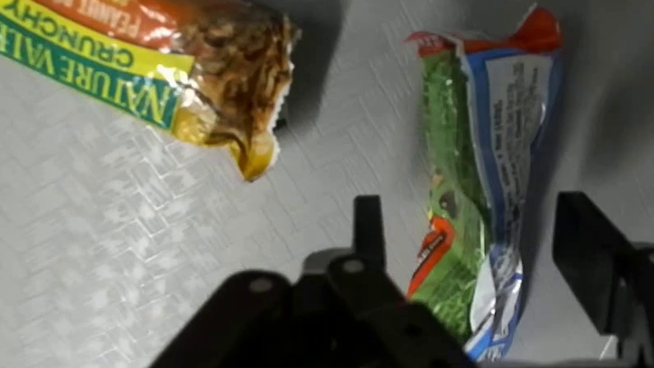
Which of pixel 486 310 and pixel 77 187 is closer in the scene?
pixel 486 310

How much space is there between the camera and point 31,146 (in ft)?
0.680

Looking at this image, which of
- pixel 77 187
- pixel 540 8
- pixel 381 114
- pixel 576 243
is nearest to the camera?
pixel 576 243

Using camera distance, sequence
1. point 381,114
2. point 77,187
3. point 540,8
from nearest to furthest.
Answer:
point 540,8 < point 381,114 < point 77,187

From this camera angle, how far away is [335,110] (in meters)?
0.192

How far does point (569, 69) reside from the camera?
179 millimetres

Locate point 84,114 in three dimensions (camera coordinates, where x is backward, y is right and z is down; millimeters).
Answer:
(-201, -79, -23)

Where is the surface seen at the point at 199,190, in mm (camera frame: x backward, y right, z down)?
(-208, -43, 2)

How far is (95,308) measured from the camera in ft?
0.762

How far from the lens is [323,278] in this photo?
124 millimetres

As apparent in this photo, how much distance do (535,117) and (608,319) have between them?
5.8cm

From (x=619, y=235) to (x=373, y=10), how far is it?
9.4 centimetres

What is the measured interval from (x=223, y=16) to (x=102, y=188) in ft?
0.278

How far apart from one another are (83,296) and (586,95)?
19.1 centimetres

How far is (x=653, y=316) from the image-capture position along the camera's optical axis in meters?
0.093

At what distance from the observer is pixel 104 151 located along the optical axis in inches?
8.09

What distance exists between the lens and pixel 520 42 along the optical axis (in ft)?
0.510

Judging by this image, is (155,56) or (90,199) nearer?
(155,56)

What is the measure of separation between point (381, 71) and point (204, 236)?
86mm

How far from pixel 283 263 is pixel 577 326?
0.355 ft

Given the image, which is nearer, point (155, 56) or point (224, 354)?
point (224, 354)

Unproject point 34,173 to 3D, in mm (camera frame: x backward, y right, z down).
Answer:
(-212, -100, -4)

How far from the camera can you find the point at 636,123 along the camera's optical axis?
0.183 m
